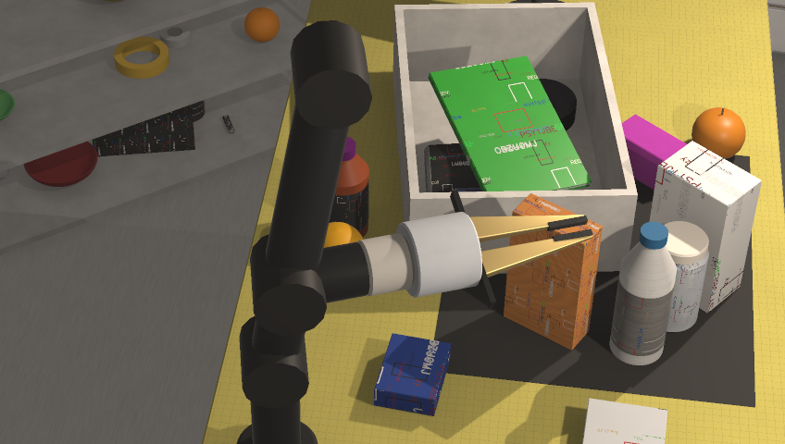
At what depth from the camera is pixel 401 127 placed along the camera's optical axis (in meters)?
2.19

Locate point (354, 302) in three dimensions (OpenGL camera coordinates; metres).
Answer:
(-0.045, -0.093, -2.066)

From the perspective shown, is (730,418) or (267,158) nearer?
(730,418)

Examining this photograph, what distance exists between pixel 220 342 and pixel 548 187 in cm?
131.4

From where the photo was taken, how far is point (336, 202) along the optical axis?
2095 millimetres

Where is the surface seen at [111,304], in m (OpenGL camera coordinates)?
(-0.530, -0.156, -3.354)

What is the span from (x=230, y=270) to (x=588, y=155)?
1305mm

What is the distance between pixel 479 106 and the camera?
7.044ft

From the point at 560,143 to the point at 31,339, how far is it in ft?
4.81

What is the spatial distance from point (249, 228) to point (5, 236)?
0.47 meters

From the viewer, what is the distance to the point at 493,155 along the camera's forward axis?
2.11m

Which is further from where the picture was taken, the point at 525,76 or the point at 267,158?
the point at 267,158

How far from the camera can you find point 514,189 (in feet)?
6.85

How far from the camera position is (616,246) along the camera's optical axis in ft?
6.84

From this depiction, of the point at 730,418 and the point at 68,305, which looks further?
the point at 68,305

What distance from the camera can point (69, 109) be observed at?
344.6cm

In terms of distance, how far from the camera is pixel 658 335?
77.71 inches

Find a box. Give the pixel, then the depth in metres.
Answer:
[412,375], 1.944 metres
